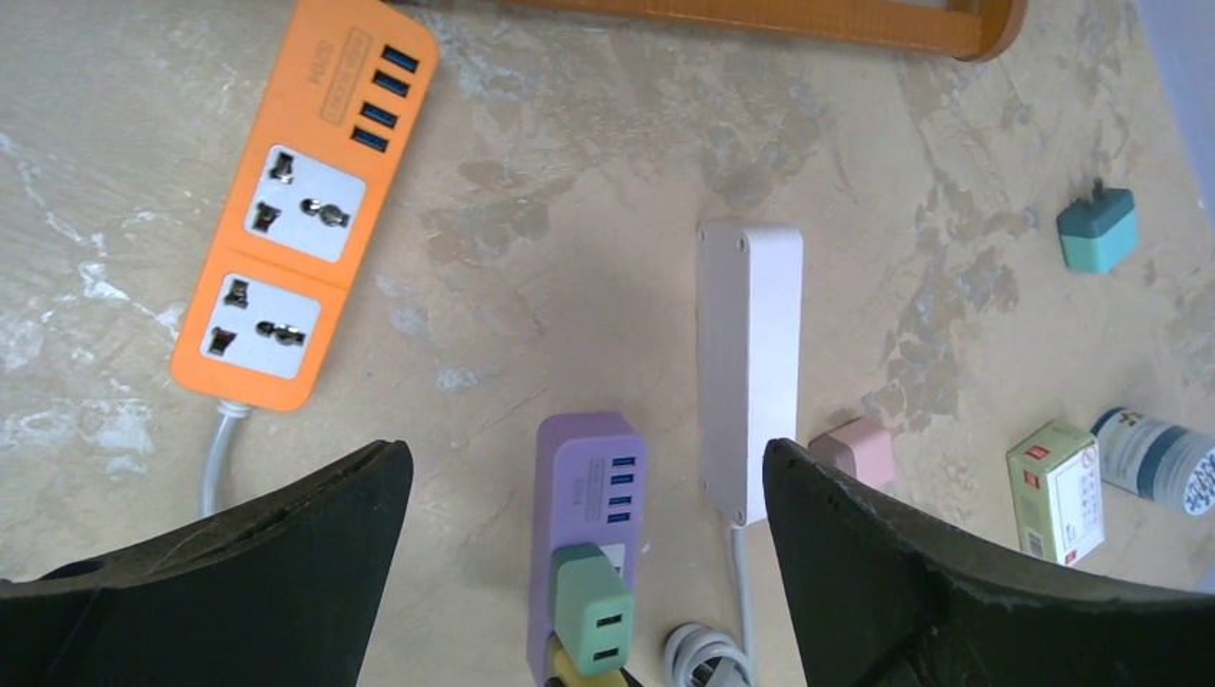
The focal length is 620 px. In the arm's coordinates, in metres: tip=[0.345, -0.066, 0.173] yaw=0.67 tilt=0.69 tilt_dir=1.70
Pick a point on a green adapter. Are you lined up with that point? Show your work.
Green adapter: pixel (592, 604)
Going straight down, the gripper lands at: (465, 323)
Error right in the picture ≈ 0.034 m
Error up in the picture ≈ -0.113 m
Picture right, in the arm's axes = (cos(yaw), sin(yaw)) = (cos(0.67), sin(0.67)) = (0.784, 0.621)
Picture up, in the arm's axes = (-sin(yaw), cos(yaw)) = (-0.621, 0.784)
Move = error right × picture right + error up × picture up = 0.034 × (0.784, 0.621) + (-0.113) × (-0.621, 0.784) = (0.097, -0.067) m
Target = tip + move = (0.345, -0.066) + (0.097, -0.067) = (0.442, -0.133) m
Distance to move = √(0.097² + (-0.067)²) = 0.118 m
Lined up (within 0.02 m)? 0.118 ≥ 0.02, so no
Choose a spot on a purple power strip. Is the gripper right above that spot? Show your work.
Purple power strip: pixel (588, 497)
Going straight down, the gripper lands at: (465, 323)
Error right in the picture ≈ 0.050 m
Error up in the picture ≈ -0.085 m
Picture right, in the arm's axes = (cos(yaw), sin(yaw)) = (cos(0.67), sin(0.67)) = (0.784, 0.621)
Picture up, in the arm's axes = (-sin(yaw), cos(yaw)) = (-0.621, 0.784)
Move = error right × picture right + error up × picture up = 0.050 × (0.784, 0.621) + (-0.085) × (-0.621, 0.784) = (0.092, -0.036) m
Target = tip + move = (0.345, -0.066) + (0.092, -0.036) = (0.437, -0.102) m
Distance to move = √(0.092² + (-0.036)²) = 0.099 m
Lined up (within 0.02 m)? 0.099 ≥ 0.02, so no
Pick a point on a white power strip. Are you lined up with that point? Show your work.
White power strip: pixel (748, 265)
Going straight down, the gripper lands at: (465, 323)
Error right in the picture ≈ 0.121 m
Error up in the picture ≈ 0.028 m
Picture right, in the arm's axes = (cos(yaw), sin(yaw)) = (cos(0.67), sin(0.67)) = (0.784, 0.621)
Picture up, in the arm's axes = (-sin(yaw), cos(yaw)) = (-0.621, 0.784)
Move = error right × picture right + error up × picture up = 0.121 × (0.784, 0.621) + 0.028 × (-0.621, 0.784) = (0.077, 0.097) m
Target = tip + move = (0.345, -0.066) + (0.077, 0.097) = (0.422, 0.031) m
Distance to move = √(0.077² + 0.097²) = 0.124 m
Lined up (within 0.02 m)? 0.124 ≥ 0.02, so no
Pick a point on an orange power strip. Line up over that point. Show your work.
Orange power strip: pixel (356, 63)
Going straight down, the gripper lands at: (465, 323)
Error right in the picture ≈ -0.039 m
Error up in the picture ≈ 0.105 m
Picture right, in the arm's axes = (cos(yaw), sin(yaw)) = (cos(0.67), sin(0.67)) = (0.784, 0.621)
Picture up, in the arm's axes = (-sin(yaw), cos(yaw)) = (-0.621, 0.784)
Move = error right × picture right + error up × picture up = -0.039 × (0.784, 0.621) + 0.105 × (-0.621, 0.784) = (-0.096, 0.058) m
Target = tip + move = (0.345, -0.066) + (-0.096, 0.058) = (0.249, -0.008) m
Distance to move = √((-0.096)² + 0.058²) = 0.112 m
Lined up before moving (within 0.02 m)? 0.112 ≥ 0.02, so no
